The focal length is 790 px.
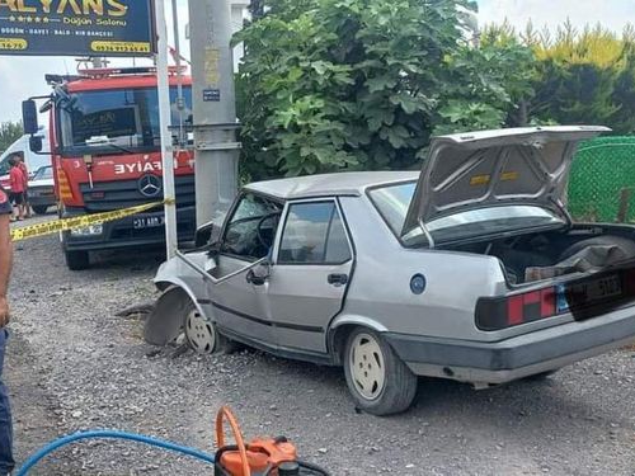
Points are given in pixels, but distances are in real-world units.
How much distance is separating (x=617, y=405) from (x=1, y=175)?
21157mm

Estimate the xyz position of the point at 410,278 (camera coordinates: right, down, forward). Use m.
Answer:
(0.52, 0.23, 4.45)

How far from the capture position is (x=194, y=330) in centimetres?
649

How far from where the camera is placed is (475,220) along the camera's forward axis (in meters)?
4.96

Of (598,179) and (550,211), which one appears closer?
(550,211)

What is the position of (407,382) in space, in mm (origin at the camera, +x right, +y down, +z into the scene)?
(524, 849, 4680)

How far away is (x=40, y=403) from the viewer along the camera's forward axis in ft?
18.1

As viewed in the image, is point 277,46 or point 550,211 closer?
point 550,211

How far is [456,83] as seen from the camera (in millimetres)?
8823

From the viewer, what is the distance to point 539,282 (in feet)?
14.1

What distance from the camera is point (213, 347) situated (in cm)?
634

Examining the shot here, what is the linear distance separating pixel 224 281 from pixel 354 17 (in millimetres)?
4088

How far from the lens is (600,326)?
445cm

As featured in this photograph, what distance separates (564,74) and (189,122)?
23.3ft

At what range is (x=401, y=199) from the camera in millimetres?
5056

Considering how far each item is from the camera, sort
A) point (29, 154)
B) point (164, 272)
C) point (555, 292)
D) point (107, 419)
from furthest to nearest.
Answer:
point (29, 154), point (164, 272), point (107, 419), point (555, 292)

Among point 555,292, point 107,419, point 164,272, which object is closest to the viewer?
point 555,292

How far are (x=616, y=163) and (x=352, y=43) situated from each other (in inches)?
131

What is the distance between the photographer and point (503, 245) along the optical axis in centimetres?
521

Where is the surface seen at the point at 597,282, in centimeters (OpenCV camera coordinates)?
(156, 25, 449)

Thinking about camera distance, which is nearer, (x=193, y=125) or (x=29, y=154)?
(x=193, y=125)

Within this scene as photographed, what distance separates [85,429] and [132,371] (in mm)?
1193

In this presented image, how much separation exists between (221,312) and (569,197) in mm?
5137
